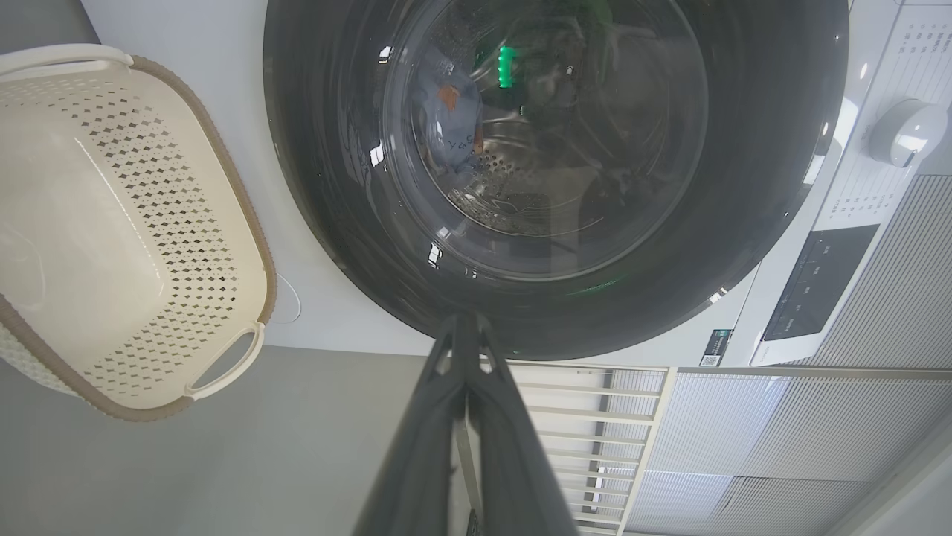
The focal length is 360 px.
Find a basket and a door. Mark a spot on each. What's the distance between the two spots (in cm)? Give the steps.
Basket: at (245, 222), depth ≈ 40.8 cm
Door: at (758, 186), depth ≈ 28.5 cm
Gap across the image ≈ 49.5 cm
Depth gap = 40.8 − 28.5 = 12.3 cm
Total distance = √(gap across the image² + depth gap²) = √(49.5² + 12.3²) = 51.0 cm
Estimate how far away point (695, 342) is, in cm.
42.5
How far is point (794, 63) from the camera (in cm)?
23.5
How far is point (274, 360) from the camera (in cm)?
60.8
